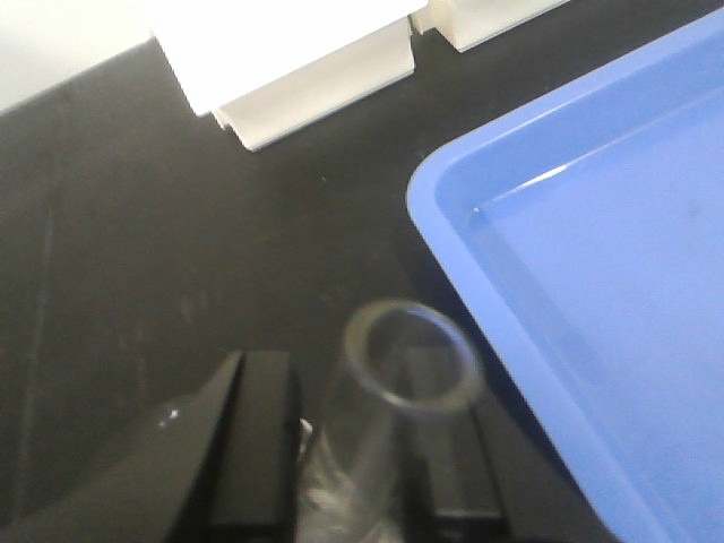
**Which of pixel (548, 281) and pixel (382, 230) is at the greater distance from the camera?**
Pixel (382, 230)

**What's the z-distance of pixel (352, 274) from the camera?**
About 28.9 centimeters

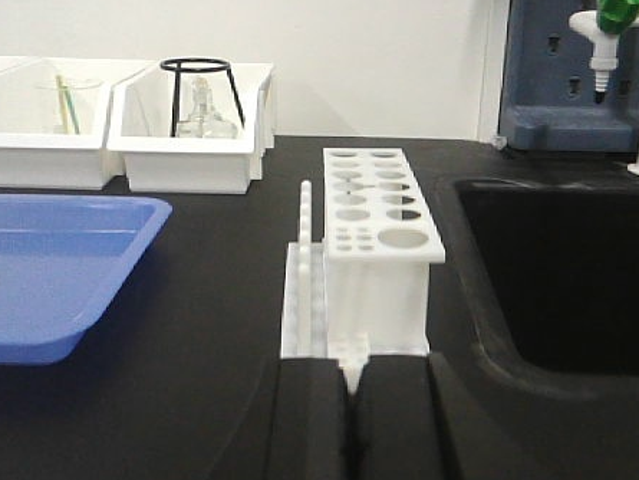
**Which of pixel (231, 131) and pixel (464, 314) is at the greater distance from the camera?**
Pixel (231, 131)

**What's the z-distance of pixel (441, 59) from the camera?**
About 98.4 centimeters

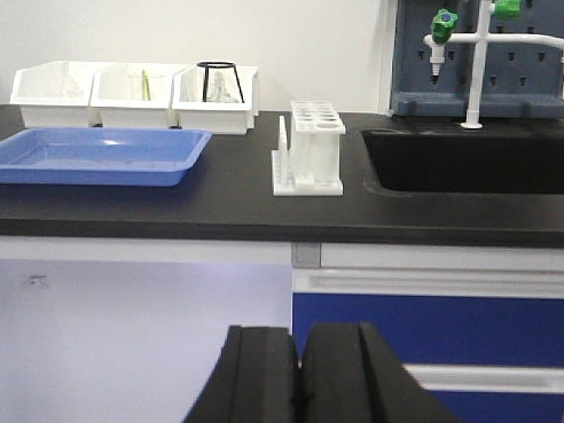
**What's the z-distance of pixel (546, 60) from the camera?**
About 128.8 centimeters

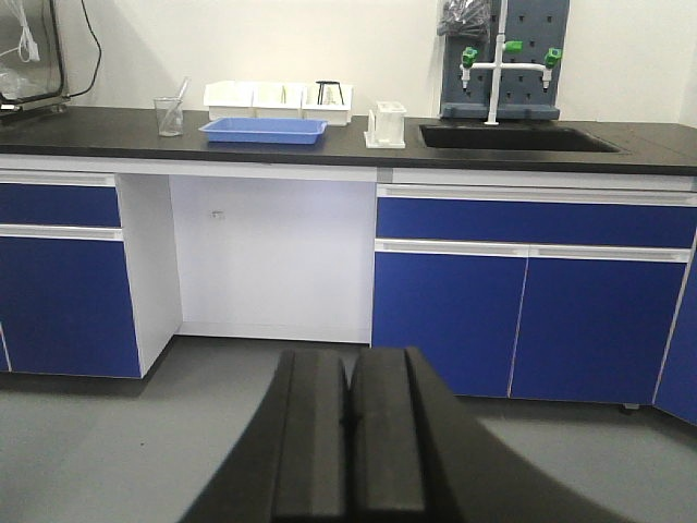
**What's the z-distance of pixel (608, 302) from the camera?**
About 139.6 centimeters

